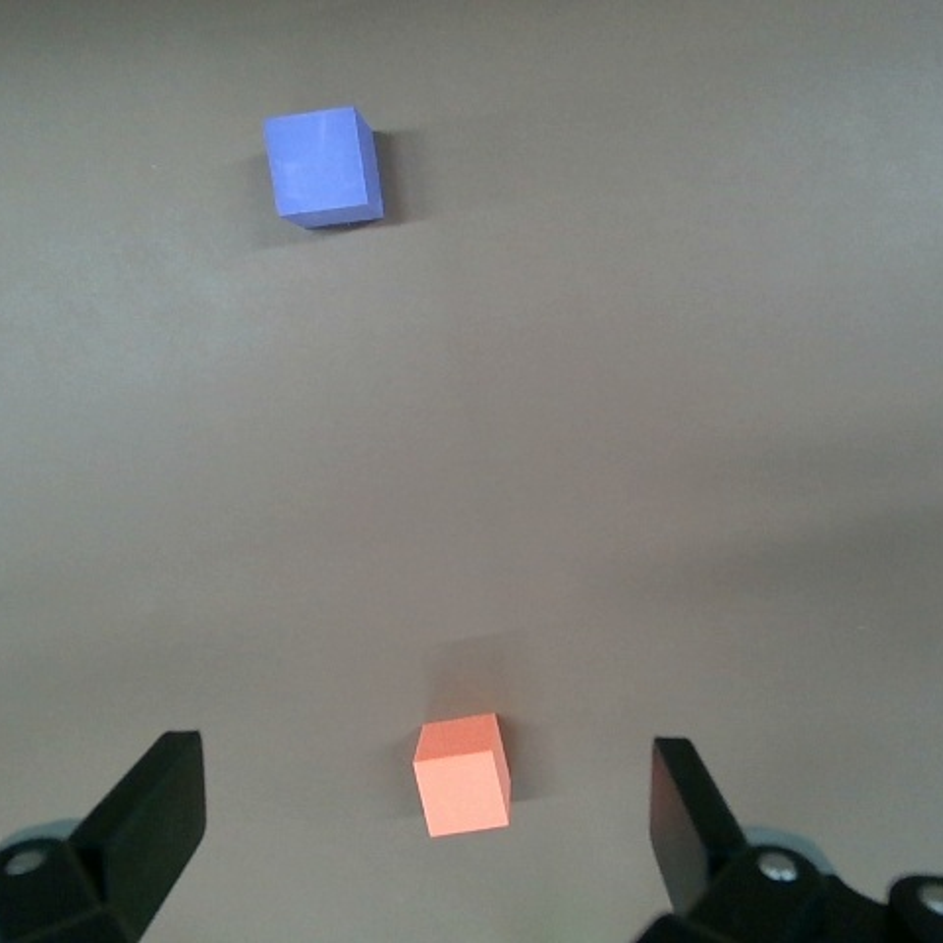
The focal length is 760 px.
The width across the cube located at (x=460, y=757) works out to 0.069m.
